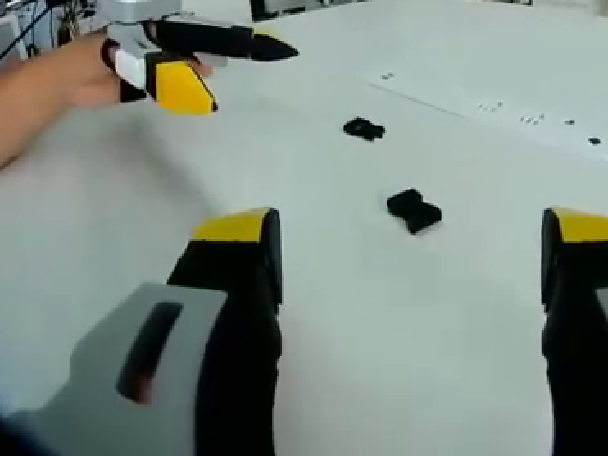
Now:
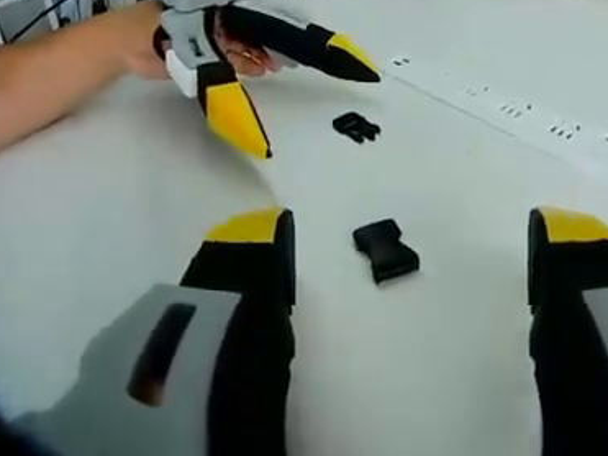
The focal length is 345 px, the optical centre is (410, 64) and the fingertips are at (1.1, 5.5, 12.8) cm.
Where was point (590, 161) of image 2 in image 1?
[550, 137]
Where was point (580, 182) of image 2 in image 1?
[541, 153]
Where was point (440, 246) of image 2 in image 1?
[434, 225]
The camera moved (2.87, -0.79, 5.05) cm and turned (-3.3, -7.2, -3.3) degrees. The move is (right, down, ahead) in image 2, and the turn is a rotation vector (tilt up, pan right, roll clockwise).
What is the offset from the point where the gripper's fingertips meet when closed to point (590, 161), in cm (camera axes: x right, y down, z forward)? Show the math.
Match in image 1: (550, 137)
Lens distortion: too large to triangulate
Estimated depth ≈ 18.2 cm
Right of the camera ≈ 10.9 cm
Down from the camera ≈ 5.9 cm
From the fingertips = (right, down, depth) - fingertips = (10.9, 5.9, 18.2) - (1.1, 5.5, 12.8) = (9.8, 0.4, 5.4) cm
If I closed now, would that point be between the fingertips? no
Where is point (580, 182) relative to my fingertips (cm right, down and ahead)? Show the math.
Match in image 1: (541, 153)
Lens distortion: too large to triangulate
Estimated depth ≈ 16.6 cm
Right of the camera ≈ 9.4 cm
Down from the camera ≈ 6.5 cm
From the fingertips = (right, down, depth) - fingertips = (9.4, 6.5, 16.6) - (1.1, 5.5, 12.8) = (8.3, 1.0, 3.8) cm
If I closed now, would that point be between the fingertips? no
